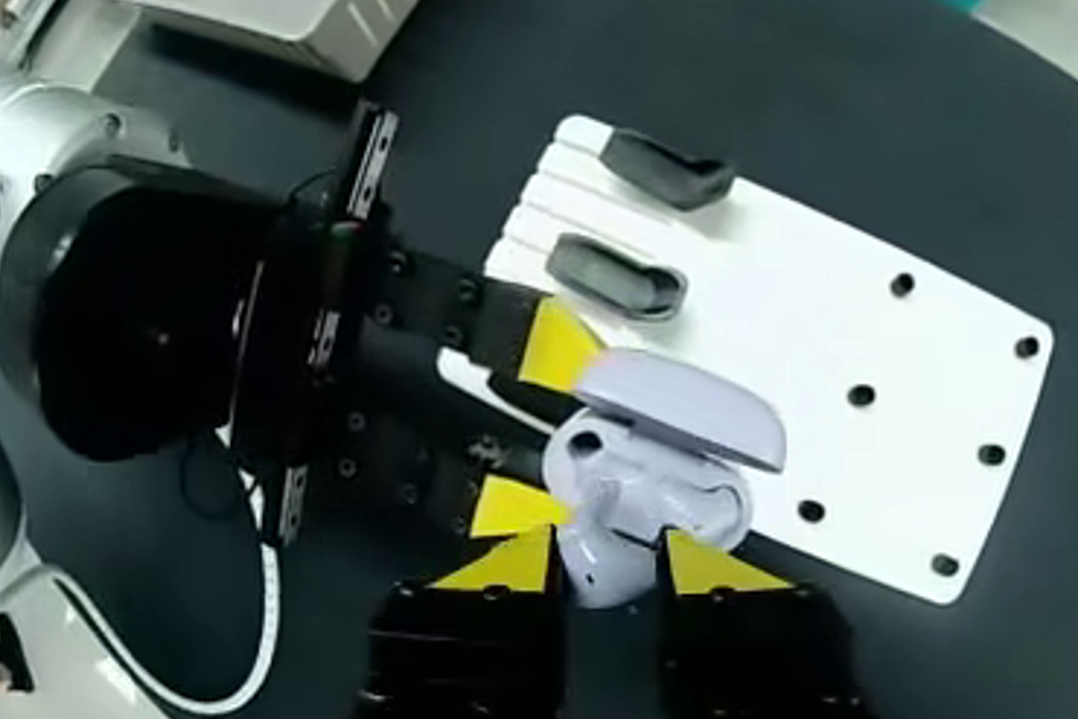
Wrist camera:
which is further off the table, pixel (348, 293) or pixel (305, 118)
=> Pixel (348, 293).
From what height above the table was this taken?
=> About 30.7 cm.
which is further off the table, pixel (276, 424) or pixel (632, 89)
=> Pixel (276, 424).
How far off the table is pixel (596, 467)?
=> About 16.9 cm.
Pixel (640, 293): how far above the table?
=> About 3.9 cm.
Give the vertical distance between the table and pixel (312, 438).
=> About 15.9 cm.
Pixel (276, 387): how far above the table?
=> About 16.6 cm.
